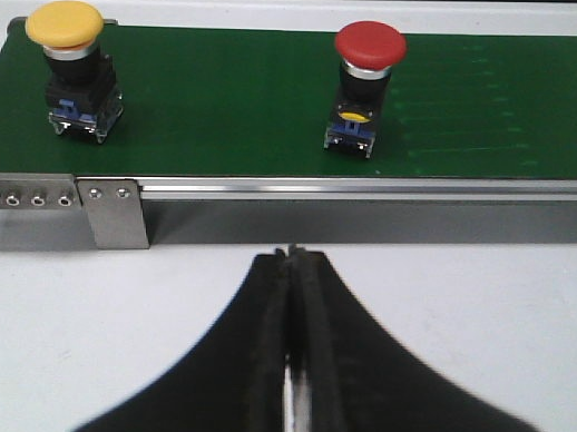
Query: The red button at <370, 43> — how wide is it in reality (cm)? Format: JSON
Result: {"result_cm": 4}
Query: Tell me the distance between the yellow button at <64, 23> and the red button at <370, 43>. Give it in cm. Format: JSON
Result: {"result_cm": 16}
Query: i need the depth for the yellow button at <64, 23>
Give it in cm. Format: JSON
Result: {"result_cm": 28}
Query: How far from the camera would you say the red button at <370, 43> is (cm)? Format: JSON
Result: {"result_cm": 30}
